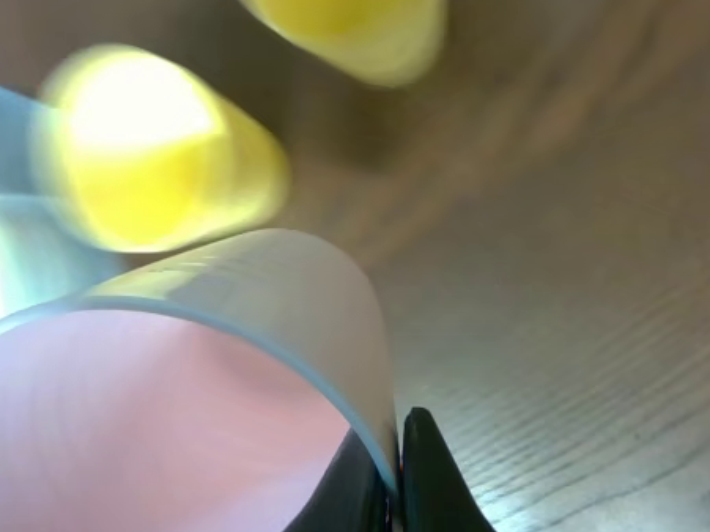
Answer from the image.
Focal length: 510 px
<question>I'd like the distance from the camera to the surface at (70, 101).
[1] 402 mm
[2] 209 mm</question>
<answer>2</answer>
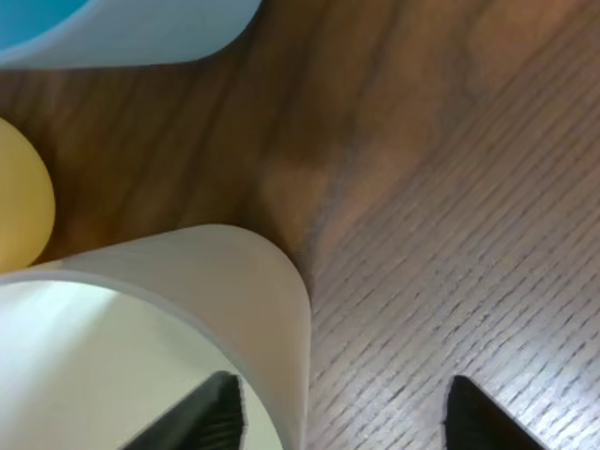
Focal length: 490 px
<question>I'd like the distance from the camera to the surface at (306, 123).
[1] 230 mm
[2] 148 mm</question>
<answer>2</answer>
